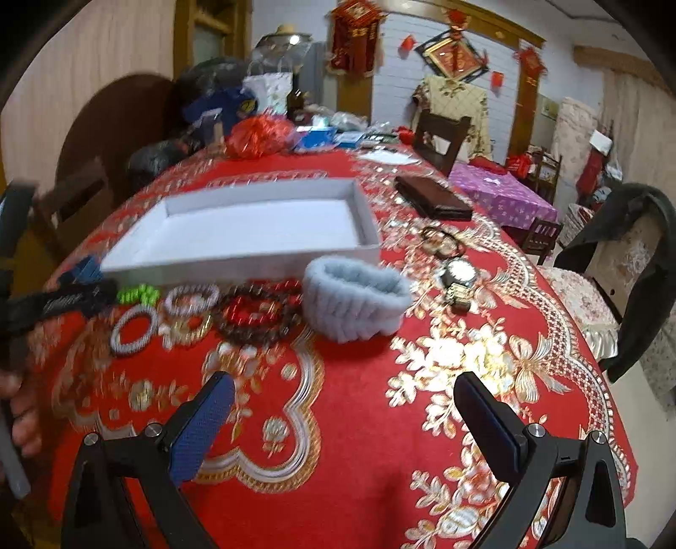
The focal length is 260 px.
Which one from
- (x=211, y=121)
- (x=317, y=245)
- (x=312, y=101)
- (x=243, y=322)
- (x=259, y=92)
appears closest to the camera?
(x=243, y=322)

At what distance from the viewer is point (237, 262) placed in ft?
0.746

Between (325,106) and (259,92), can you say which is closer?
(259,92)

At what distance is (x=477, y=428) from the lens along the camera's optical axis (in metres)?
0.082

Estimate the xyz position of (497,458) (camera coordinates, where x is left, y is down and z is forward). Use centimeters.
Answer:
(-5.3, 5.3, 6.3)

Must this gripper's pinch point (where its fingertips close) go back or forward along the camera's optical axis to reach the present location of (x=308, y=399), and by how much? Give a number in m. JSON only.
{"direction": "forward", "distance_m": 0.033}

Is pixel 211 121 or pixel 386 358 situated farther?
pixel 211 121

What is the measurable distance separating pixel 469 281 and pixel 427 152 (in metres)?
0.786

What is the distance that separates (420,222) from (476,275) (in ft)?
0.412

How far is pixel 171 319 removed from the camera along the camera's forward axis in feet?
0.679

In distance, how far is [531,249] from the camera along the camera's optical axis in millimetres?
1324

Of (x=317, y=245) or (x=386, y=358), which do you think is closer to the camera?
(x=386, y=358)

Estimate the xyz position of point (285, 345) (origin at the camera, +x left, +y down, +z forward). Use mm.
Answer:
(41, 34, 194)

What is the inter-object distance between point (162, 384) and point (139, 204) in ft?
1.782

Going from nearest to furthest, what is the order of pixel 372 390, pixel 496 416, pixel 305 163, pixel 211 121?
pixel 496 416 → pixel 372 390 → pixel 305 163 → pixel 211 121

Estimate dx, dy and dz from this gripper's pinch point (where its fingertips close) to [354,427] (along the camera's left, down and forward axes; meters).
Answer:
(-0.008, 0.043, 0.019)

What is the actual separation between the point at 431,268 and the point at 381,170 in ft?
1.289

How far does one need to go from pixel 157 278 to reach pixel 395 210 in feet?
1.098

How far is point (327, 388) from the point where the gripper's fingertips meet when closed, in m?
0.046

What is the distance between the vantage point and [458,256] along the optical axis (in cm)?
28.4

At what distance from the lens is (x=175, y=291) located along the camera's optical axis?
0.222 metres

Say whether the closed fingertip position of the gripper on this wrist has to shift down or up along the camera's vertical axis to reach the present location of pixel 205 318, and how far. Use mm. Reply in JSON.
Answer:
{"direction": "up", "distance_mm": 20}

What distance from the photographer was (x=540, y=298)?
0.239m

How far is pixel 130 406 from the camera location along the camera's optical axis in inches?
5.52

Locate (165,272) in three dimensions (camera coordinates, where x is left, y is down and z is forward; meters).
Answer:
(0.180, -0.029, 0.225)

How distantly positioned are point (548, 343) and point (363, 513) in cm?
22.1

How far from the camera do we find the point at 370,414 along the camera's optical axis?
155 mm
